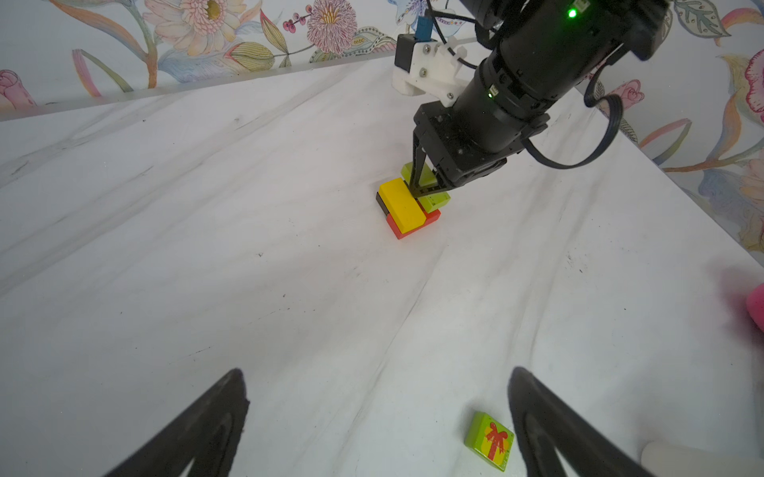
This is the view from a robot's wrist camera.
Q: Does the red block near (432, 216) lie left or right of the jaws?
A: Right, as far as I can tell.
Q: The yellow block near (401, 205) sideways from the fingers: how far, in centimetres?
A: About 3.0 centimetres to the right, I think.
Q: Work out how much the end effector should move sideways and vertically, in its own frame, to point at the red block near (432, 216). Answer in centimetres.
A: It's 7.0 centimetres to the right and 4.3 centimetres down in the gripper's frame.
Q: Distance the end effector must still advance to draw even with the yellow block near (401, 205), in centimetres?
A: Still 22.9 centimetres.
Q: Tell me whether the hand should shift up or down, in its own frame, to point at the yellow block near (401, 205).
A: The gripper should go down.
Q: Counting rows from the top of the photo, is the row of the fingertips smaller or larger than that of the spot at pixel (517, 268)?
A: The row number is larger for the fingertips.
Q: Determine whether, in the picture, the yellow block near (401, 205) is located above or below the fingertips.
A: In the picture, the yellow block near (401, 205) is above the fingertips.
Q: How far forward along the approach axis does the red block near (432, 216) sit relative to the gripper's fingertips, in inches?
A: I'd say 9.4 inches.
